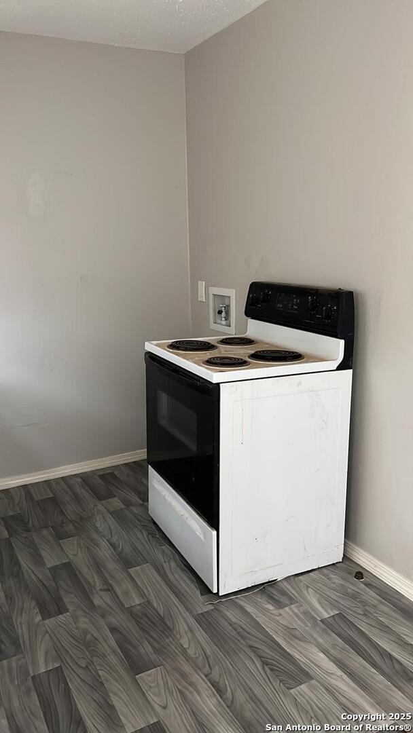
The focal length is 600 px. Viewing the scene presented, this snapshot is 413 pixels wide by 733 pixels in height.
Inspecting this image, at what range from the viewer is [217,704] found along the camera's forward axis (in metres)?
1.71

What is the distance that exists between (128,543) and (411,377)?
138 centimetres

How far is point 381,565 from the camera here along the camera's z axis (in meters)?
2.30

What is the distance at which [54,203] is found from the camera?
311cm

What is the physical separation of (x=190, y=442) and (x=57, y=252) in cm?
145

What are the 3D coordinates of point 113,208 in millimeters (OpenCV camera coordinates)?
(-507, -867, 3264)

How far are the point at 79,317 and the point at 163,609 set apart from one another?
170 centimetres

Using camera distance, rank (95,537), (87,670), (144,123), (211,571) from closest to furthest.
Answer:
(87,670) < (211,571) < (95,537) < (144,123)

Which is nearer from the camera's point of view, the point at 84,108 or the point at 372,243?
the point at 372,243

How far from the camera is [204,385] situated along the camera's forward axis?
82.2 inches

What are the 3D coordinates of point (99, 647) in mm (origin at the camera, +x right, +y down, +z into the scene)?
(-349, 916, 1948)

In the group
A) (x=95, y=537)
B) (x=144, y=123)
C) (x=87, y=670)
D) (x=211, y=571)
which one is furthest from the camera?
(x=144, y=123)

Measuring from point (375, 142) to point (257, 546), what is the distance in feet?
4.96

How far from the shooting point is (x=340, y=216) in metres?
2.29

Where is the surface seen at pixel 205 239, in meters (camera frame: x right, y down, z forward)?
(-0.01, -0.70, 3.32)

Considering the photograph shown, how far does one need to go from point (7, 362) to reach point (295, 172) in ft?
5.74

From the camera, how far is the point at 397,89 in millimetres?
1977

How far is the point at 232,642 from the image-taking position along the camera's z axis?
6.44 feet

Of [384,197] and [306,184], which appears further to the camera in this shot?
[306,184]

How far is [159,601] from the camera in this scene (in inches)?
86.0

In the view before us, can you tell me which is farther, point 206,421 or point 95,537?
point 95,537

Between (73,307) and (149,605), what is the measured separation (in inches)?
66.4

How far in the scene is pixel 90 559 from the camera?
97.9 inches
